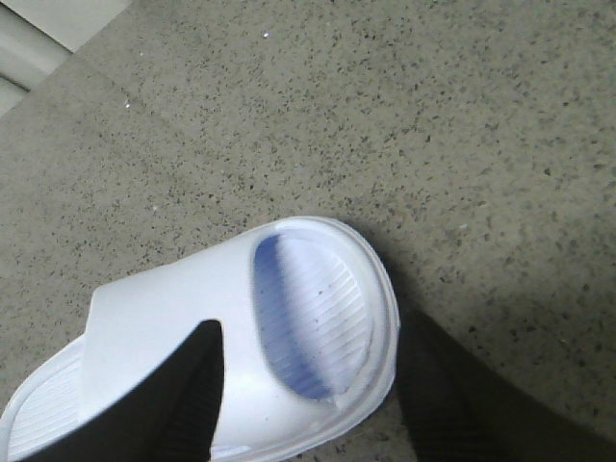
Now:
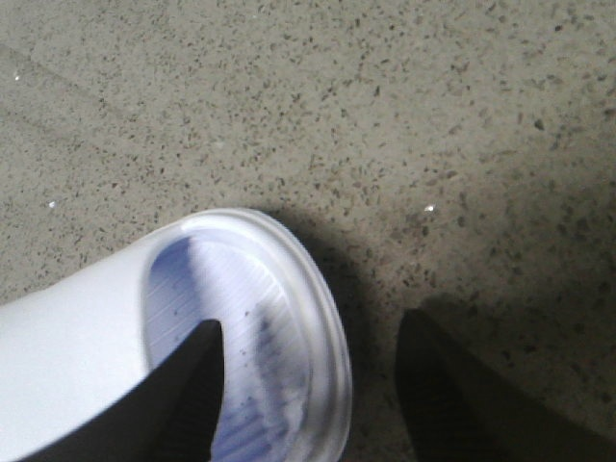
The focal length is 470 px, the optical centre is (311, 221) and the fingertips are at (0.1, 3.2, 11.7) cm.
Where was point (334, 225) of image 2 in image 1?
[389, 235]
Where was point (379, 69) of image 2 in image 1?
[431, 123]
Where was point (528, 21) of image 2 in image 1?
[545, 97]
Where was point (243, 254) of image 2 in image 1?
[322, 248]
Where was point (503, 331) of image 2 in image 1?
[512, 316]
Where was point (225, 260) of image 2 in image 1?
[306, 252]
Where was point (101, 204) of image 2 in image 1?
[198, 210]
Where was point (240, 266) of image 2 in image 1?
[318, 257]
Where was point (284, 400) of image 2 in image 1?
[348, 352]
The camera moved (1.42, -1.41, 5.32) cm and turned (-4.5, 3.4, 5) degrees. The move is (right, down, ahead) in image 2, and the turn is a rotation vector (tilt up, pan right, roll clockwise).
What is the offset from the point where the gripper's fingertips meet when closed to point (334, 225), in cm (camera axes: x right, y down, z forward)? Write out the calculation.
In image 1: (389, 235)
Lens distortion: small
Without the rotation = (389, 235) rotated by (4.5, -3.4, -5) degrees = (360, 193)
Disparity in y = 193 - 225 = -32 px
Pixels from centre = 193 - 221 = -28 px
Depth = (focal length · move down - pixels from centre · move ahead) / disparity = (470 · (-1.41) - (-28) · 5.32) / (-32) = (-662.7 - (-148.96)) / (-32) = -513.74 / (-32) = 16.1 cm
Right of the camera = (x - centre x) · depth / focal length = (334 - 311) · 16.1 / 470 = 0.8 cm
Down from the camera = (y - centre y) · depth / focal length = (225 - 221) · 16.1 / 470 = 0.1 cm
From the fingertips = (right, down, depth) - fingertips = (0.8, 0.1, 16.1) - (0.1, 3.2, 11.7) = (0.7, -3.1, 4.4) cm
If I closed now, would that point be between the fingertips? no
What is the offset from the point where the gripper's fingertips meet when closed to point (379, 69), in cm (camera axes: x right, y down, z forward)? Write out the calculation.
In image 1: (431, 123)
Lens distortion: small
Without the rotation = (431, 123) rotated by (4.5, -3.4, -5) degrees = (393, 76)
Disparity in x = 393 - 379 = 14 px
Pixels from centre = 393 - 311 = 82 px
Depth = (focal length · move right - pixels from centre · move ahead) / disparity = (470 · 1.42 - 82 · 5.32) / 14 = (667.4 - 436.24) / 14 = 231.16 / 14 = 16.5 cm
Right of the camera = (x - centre x) · depth / focal length = (379 - 311) · 16.5 / 470 = 2.4 cm
Down from the camera = (y - centre y) · depth / focal length = (69 - 221) · 16.5 / 470 = -5.3 cm
From the fingertips = (right, down, depth) - fingertips = (2.4, -5.3, 16.5) - (0.1, 3.2, 11.7) = (2.3, -8.5, 4.8) cm
If I closed now, would that point be between the fingertips? no
